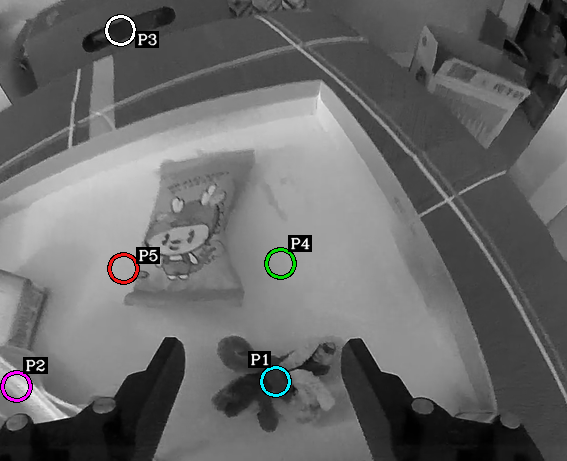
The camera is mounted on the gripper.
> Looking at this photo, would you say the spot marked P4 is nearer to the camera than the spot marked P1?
no
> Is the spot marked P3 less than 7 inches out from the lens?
no
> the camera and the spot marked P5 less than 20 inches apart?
yes
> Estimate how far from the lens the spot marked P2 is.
4.0 inches
